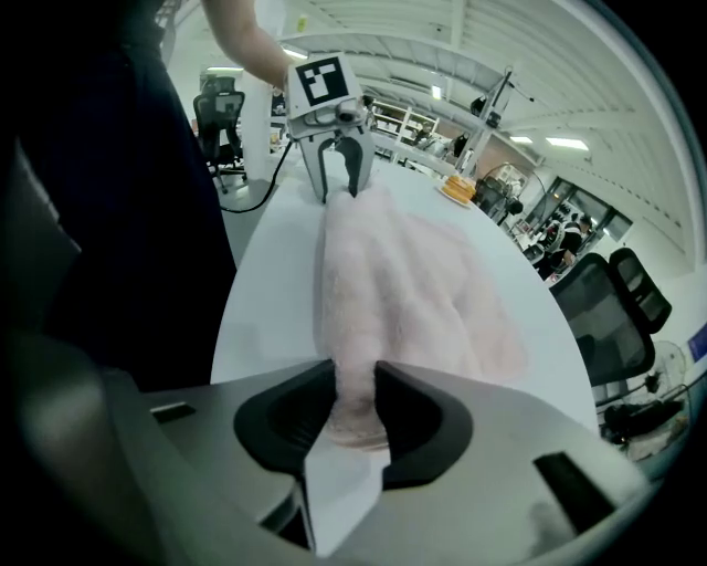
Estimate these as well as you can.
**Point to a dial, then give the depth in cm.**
This photo doesn't show any dial.

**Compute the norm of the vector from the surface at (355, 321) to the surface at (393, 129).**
Roughly 609.1 cm.

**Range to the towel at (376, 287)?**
Roughly 14.3 cm.

